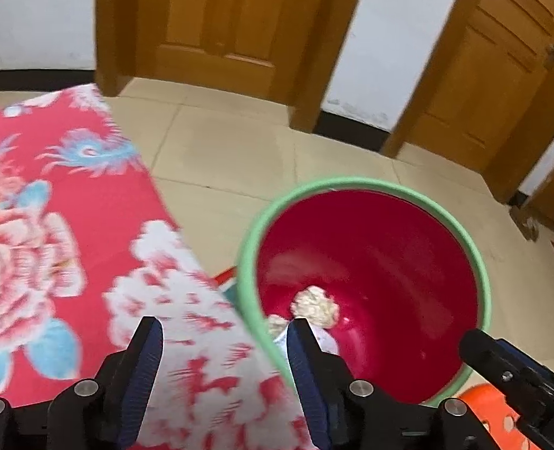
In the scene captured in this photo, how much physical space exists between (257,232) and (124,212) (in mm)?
110

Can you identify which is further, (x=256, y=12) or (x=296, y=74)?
(x=296, y=74)

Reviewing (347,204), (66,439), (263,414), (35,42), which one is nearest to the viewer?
(66,439)

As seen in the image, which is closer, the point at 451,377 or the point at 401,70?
the point at 451,377

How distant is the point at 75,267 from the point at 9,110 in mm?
247

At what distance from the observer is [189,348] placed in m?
0.169

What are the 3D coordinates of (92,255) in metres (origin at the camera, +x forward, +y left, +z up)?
(0.186, 0.119, -0.019)

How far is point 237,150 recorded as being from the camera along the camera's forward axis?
1.202 m

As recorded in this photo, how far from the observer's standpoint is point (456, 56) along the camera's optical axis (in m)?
1.252

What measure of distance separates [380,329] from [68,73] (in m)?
1.528

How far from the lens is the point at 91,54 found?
43.13 inches

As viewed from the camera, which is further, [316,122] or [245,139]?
[316,122]

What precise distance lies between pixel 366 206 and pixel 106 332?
0.961 feet

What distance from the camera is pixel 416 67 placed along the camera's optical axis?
1.154 m

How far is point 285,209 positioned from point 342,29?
1059mm

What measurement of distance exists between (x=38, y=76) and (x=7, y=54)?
226 mm

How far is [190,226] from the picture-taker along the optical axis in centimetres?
92.0

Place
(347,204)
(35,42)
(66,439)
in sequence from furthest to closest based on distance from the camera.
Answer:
(35,42)
(347,204)
(66,439)

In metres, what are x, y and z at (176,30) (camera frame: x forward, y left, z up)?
(1.226, 0.415, 0.884)

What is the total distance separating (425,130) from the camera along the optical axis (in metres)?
1.590

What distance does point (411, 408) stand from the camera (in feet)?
0.245

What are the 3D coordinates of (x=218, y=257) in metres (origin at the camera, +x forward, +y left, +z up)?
(0.882, 0.161, -0.090)

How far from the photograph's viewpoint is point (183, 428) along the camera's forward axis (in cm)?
13.9
